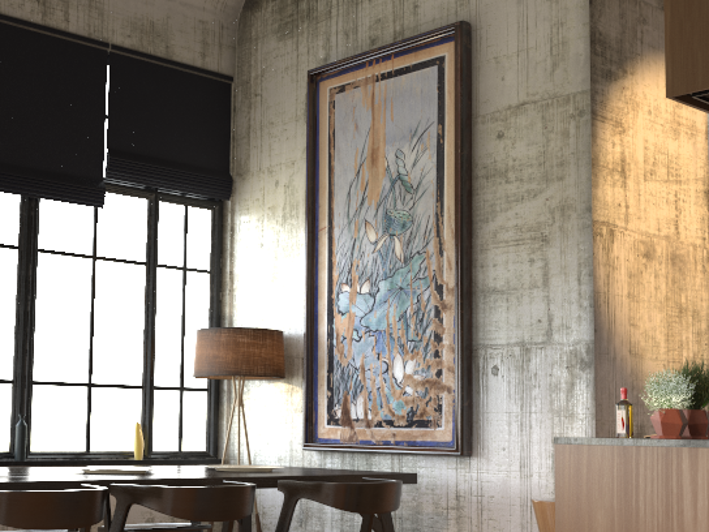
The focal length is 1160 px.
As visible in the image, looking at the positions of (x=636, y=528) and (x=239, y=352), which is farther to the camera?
(x=239, y=352)

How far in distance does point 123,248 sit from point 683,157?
4448mm

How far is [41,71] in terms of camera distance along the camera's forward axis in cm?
903

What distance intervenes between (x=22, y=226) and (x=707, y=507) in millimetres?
6263

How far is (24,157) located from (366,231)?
272 centimetres

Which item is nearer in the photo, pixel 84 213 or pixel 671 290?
pixel 671 290

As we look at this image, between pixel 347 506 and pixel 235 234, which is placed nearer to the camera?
pixel 347 506

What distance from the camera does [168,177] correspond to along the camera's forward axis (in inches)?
384

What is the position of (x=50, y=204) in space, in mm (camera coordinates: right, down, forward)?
(-2416, -492, 9062)

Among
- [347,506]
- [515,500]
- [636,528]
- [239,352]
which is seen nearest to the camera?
[636,528]

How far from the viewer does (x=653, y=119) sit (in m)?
8.23

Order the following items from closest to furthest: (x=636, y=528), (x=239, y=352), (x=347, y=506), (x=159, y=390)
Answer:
1. (x=636, y=528)
2. (x=347, y=506)
3. (x=239, y=352)
4. (x=159, y=390)

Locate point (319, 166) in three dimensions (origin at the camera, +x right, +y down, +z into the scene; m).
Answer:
(-0.29, -0.81, 9.41)

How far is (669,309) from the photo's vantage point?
8.15 meters

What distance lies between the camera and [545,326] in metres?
7.75

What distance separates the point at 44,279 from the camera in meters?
8.96

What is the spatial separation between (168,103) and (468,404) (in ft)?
12.5

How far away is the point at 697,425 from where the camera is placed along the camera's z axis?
474cm

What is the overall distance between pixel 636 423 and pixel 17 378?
14.9 ft

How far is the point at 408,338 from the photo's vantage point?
8521mm

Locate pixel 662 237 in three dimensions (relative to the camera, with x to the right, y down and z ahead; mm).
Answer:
(2134, -192, 8169)

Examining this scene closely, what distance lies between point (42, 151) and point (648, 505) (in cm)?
619

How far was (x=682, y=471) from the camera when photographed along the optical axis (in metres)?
4.07
